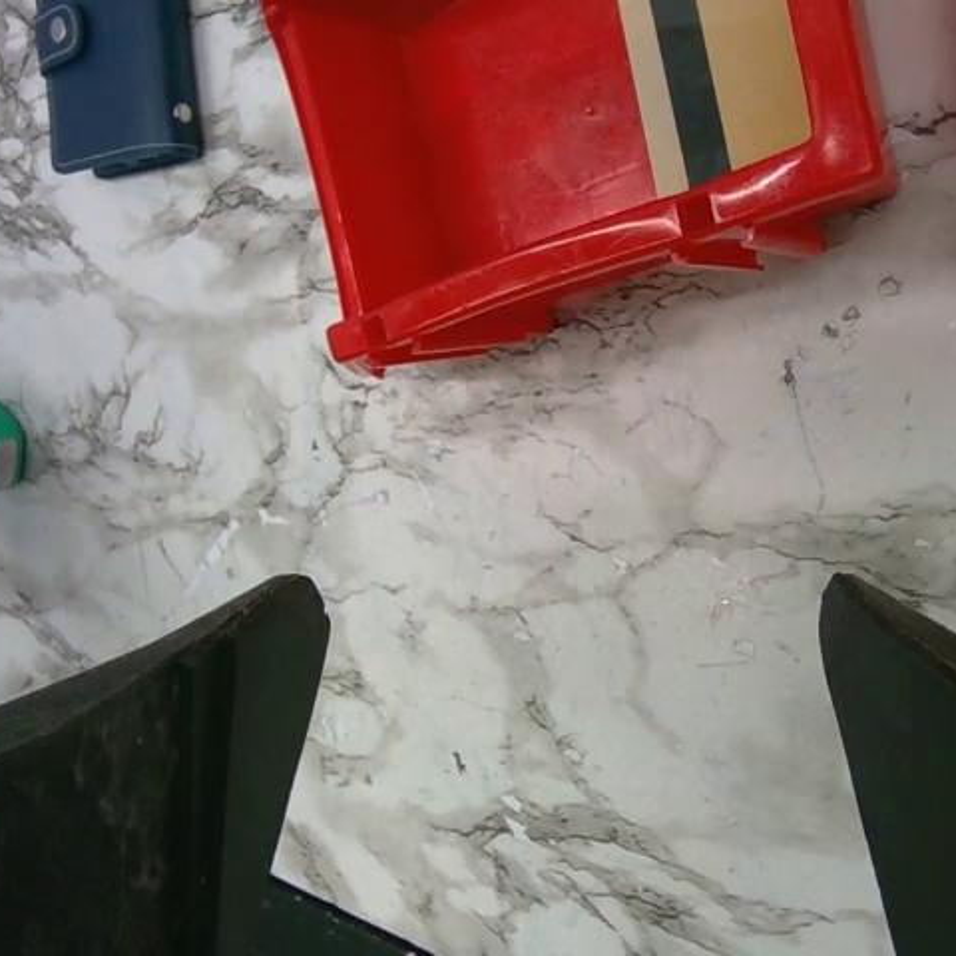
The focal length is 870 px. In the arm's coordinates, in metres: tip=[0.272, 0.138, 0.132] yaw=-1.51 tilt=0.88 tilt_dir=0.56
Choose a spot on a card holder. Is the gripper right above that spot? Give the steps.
Card holder: pixel (116, 50)
Spot straight below the gripper: (787, 499)
Error right in the image ≈ -0.260 m
Error up in the image ≈ 0.163 m
Image right, in the arm's axes = (cos(yaw), sin(yaw)) = (cos(-1.51), sin(-1.51)) = (0.061, -0.998)
Image up, in the arm's axes = (-sin(yaw), cos(yaw)) = (0.998, 0.061)
Move = error right × image right + error up × image up = -0.260 × (0.061, -0.998) + 0.163 × (0.998, 0.061) = (0.147, 0.269) m
New position = tip + move = (0.272, 0.138) + (0.147, 0.269) = (0.419, 0.407) m
Distance to move = √(0.147² + 0.269²) = 0.307 m
Lined up (within 0.02 m)? 0.307 ≥ 0.02, so no
